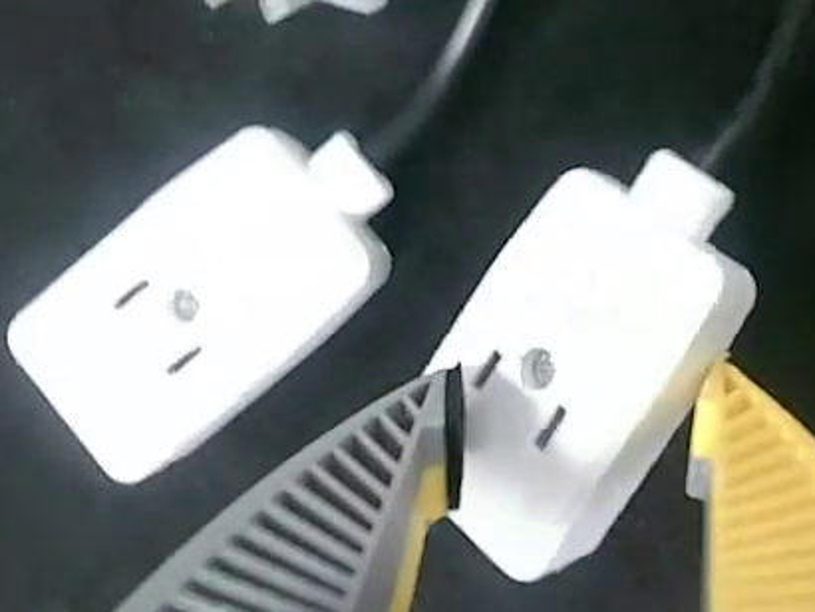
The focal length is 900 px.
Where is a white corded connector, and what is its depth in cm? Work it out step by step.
Pixel: (249, 259)
Edge pixels: (62, 414), (366, 161)
Apparent size = sqrt((366 - 62)**2 + (414 - 161)**2) = 396 px
True size ~ 5.5 cm
Distance from the camera = focal length * true size / apparent size = 900 * 5.5 / 396 = 12.5 cm
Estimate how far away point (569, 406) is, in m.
0.115
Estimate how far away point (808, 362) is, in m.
0.129
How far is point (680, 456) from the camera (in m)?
0.134
